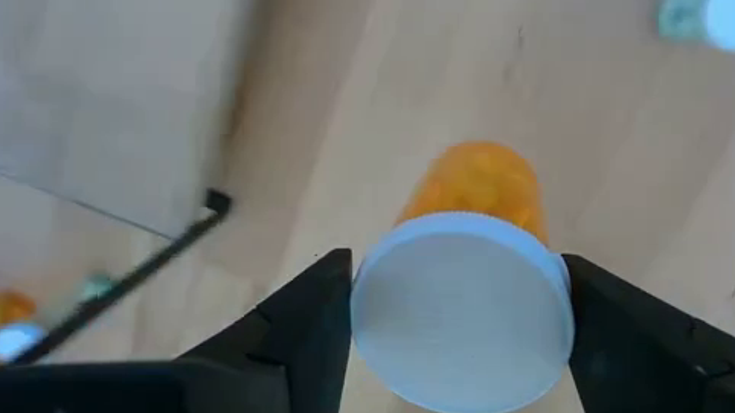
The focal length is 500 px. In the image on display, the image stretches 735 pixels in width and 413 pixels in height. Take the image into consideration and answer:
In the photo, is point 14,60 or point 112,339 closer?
point 14,60

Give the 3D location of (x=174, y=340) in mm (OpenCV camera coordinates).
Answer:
(-123, 86, 333)

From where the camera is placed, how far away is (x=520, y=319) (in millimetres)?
92

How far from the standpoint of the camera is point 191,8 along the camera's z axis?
0.690 ft

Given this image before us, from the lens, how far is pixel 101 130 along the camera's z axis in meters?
0.240

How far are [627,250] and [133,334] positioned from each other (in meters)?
0.309

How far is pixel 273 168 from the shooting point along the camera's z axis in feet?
0.913

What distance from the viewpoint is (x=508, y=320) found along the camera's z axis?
0.304 feet

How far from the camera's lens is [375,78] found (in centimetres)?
24.9

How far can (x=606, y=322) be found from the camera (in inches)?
2.98

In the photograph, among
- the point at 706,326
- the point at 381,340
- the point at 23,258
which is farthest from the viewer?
the point at 23,258

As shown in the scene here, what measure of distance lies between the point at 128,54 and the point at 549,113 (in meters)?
0.196

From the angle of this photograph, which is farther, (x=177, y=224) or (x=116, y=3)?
(x=177, y=224)

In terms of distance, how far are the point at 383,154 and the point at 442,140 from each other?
0.032 m

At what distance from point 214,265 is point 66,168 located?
9.4cm

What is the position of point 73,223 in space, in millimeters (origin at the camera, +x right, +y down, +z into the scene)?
(-177, 10, 318)

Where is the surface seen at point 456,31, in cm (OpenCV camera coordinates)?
(4.3, -8.5, 23.3)

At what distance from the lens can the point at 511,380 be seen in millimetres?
96

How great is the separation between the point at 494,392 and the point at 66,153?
235 millimetres

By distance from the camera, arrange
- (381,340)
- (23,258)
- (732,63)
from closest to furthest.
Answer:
(381,340) < (732,63) < (23,258)

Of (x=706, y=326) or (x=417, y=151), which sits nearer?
(x=706, y=326)

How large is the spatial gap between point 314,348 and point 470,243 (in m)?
0.037

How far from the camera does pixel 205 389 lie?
0.042 metres
